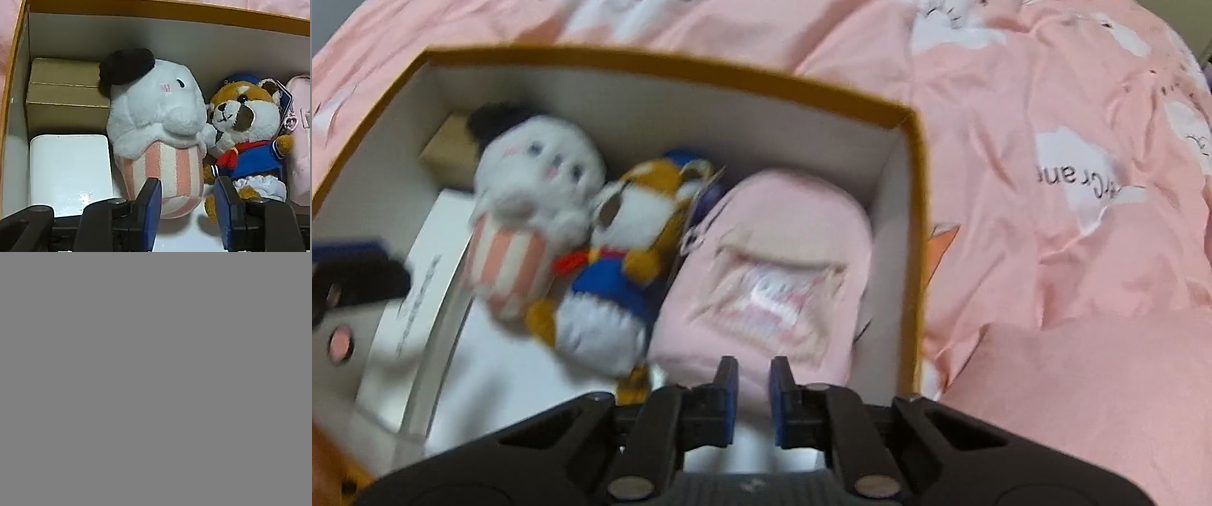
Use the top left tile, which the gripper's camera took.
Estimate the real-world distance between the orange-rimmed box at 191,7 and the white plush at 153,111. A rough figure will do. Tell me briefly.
8 centimeters or so.
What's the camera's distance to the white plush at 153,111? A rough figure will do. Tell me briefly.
About 23 centimeters from the camera.
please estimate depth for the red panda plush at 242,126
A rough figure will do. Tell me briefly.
Its depth is about 26 centimeters.
